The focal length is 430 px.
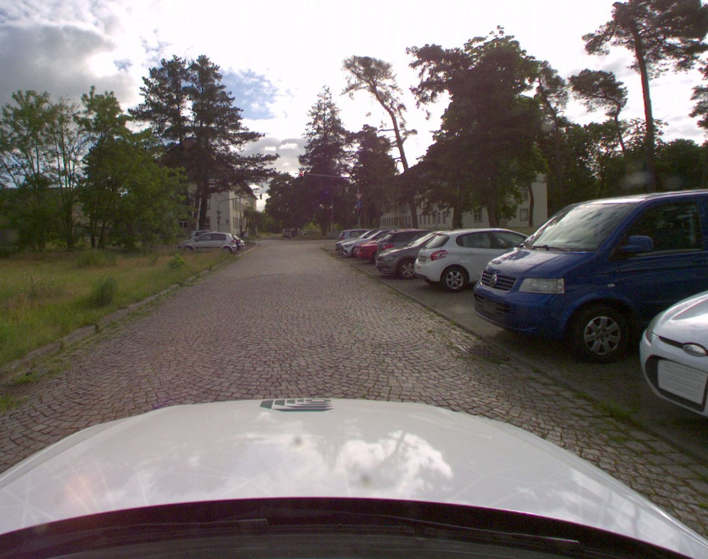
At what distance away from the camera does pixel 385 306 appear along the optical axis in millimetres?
8843

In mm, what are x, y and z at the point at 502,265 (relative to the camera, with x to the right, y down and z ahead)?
(1947, -219, 6262)

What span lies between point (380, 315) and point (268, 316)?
1962mm

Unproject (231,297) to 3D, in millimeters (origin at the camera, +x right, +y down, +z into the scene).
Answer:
(-2861, 412, 9753)

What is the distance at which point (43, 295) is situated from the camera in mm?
8187

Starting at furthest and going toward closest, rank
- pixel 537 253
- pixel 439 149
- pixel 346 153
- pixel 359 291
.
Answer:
pixel 346 153
pixel 439 149
pixel 359 291
pixel 537 253

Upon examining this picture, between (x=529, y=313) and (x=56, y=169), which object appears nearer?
(x=529, y=313)

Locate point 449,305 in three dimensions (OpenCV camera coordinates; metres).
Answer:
(1.84, 0.48, 9.26)

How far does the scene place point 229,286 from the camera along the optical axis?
11.9m

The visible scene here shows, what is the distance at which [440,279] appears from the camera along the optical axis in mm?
10943

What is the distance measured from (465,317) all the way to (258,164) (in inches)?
1784

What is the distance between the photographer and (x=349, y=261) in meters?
21.4

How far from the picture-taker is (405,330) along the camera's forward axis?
6814 millimetres

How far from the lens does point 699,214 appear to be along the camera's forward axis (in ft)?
18.7

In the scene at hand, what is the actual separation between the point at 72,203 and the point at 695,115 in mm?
66725

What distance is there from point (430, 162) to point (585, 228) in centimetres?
2444

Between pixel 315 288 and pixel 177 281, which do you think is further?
pixel 177 281

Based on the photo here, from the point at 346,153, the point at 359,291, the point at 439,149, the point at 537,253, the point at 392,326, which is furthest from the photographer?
the point at 346,153

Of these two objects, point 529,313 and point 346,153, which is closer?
point 529,313

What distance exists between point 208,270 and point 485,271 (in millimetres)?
12878

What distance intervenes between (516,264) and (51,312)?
24.6 ft

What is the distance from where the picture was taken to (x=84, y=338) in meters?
6.37

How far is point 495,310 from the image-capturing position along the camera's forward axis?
6018 millimetres
